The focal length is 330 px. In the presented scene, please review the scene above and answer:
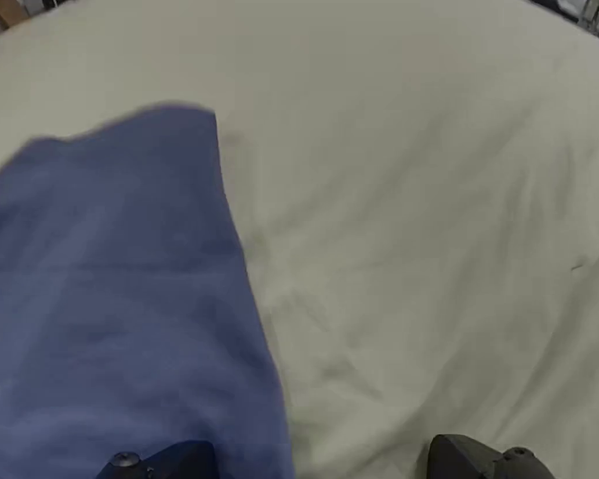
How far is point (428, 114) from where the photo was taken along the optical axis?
6.98 inches

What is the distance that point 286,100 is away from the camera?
18.3cm

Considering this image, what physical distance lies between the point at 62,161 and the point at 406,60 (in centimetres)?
24.0

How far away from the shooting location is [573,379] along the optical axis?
0.297 feet

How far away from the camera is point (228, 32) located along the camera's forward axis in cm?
24.0

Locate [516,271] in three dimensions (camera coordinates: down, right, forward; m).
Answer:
(0.011, 0.091, 0.118)

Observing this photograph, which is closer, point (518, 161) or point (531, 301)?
point (531, 301)

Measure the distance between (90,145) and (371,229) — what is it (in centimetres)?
17.3

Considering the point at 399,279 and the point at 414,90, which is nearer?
the point at 399,279

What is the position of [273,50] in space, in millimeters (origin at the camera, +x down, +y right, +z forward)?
(-139, -21, 218)

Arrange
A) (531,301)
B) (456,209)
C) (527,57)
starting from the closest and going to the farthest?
(531,301) → (456,209) → (527,57)

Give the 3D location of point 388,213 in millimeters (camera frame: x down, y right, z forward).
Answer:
(-12, 38, 139)

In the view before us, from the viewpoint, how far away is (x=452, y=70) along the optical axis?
0.704ft

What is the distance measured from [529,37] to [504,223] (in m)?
0.34

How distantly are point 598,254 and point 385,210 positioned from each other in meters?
0.12

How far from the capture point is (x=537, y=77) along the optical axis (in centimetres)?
23.1

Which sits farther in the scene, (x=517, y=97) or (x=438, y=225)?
(x=517, y=97)

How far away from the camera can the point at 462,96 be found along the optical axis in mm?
193

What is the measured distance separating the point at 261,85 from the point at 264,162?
0.06 meters

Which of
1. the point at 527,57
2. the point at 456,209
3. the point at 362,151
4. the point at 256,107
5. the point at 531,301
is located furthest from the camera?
the point at 527,57

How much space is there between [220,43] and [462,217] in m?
0.22

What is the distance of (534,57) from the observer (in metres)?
0.26

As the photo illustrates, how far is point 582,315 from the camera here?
0.11 m
